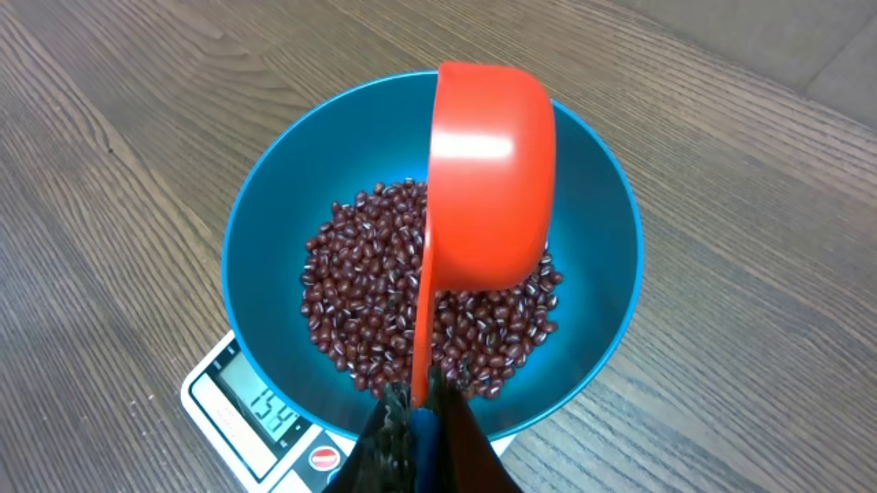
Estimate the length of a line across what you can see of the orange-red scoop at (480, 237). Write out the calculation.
True size ≈ 2.9 cm
Edge pixels: (425, 233), (544, 243)
Apparent size = √((544 - 425)² + (243 - 233)²) = 119 px
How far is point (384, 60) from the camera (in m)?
0.37
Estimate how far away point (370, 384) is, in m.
0.20
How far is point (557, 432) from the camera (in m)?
0.23
